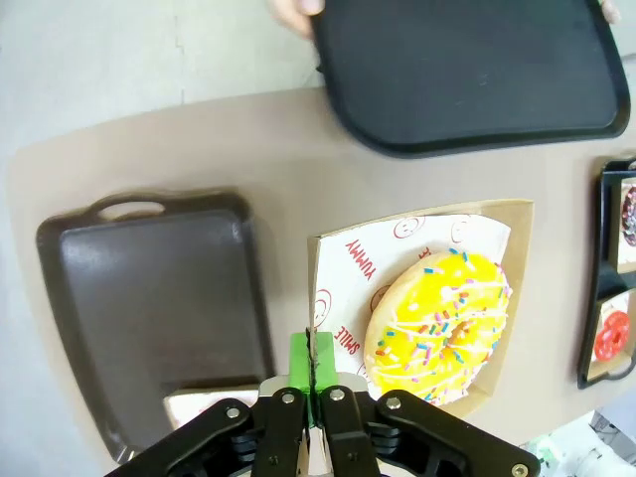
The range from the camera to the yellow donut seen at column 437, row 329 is 16 cm.
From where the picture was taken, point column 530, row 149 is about 40 cm away.
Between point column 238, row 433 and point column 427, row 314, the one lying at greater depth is point column 427, row 314.
